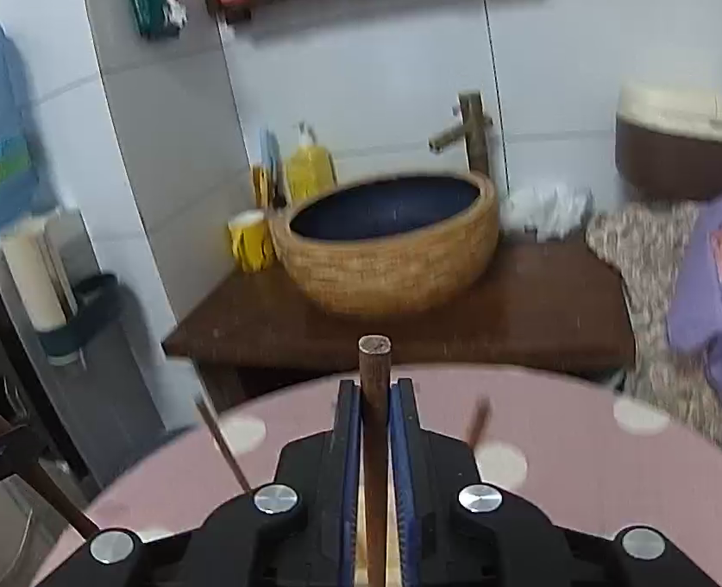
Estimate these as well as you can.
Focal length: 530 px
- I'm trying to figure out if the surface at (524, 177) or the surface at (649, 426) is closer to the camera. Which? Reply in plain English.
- The surface at (649, 426) is closer.
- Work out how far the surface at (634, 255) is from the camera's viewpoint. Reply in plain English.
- Around 82.3cm.
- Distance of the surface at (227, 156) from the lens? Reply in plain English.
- Close to 113.6cm.
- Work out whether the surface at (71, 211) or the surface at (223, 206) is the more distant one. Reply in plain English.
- The more distant is the surface at (223, 206).
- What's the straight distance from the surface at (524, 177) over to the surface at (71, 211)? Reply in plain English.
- The distance is about 92.7cm.
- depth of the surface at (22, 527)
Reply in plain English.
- Roughly 104.4cm from the viewpoint.
